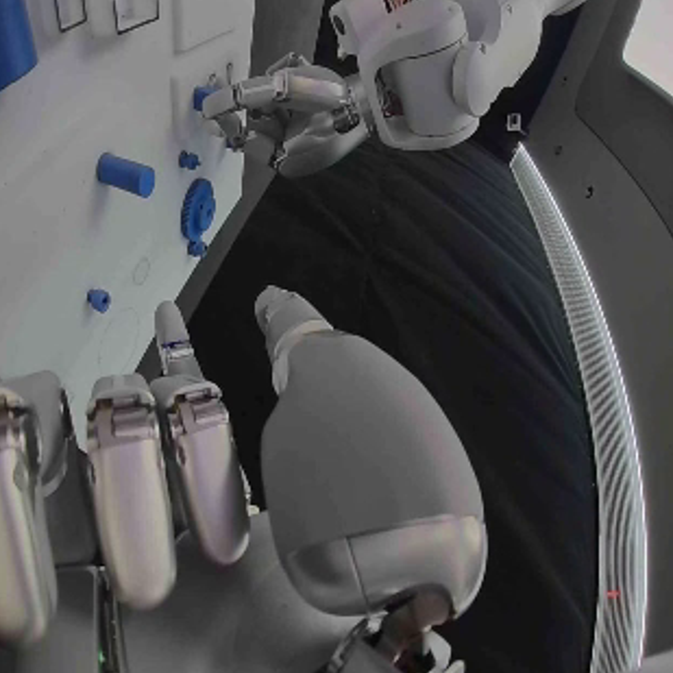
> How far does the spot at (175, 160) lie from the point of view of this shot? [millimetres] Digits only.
227
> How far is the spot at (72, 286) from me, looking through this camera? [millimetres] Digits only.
134
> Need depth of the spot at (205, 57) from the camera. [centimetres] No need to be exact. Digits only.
20
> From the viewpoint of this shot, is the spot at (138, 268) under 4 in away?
No
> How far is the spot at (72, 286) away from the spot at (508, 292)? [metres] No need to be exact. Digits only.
1.53
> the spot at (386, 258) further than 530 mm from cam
Yes
